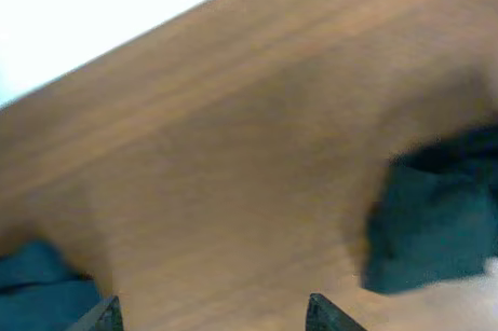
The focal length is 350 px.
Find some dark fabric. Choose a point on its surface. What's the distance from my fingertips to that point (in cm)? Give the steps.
Where the fingertips would meet: pixel (213, 313), depth: about 9.5 cm
Dark fabric: pixel (433, 230), depth: about 32.7 cm
Forward = object depth - fingertip depth = 32.7 - 9.5 = 23.2 cm
Right of the fingertips: about 20.4 cm
Down from the fingertips: about 0.5 cm
Straight-line distance = sqrt(forward^2 + right^2 + down^2) = sqrt(23.2^2 + 20.4^2 + 0.5^2) = 30.9 cm
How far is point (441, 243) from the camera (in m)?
0.329
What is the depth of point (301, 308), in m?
0.398
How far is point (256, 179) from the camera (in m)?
0.432
